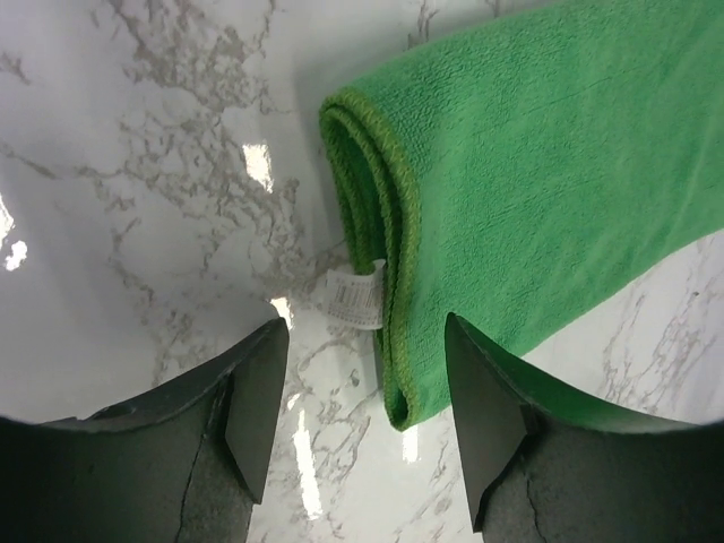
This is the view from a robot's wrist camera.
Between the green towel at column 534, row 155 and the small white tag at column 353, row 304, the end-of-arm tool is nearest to the small white tag.
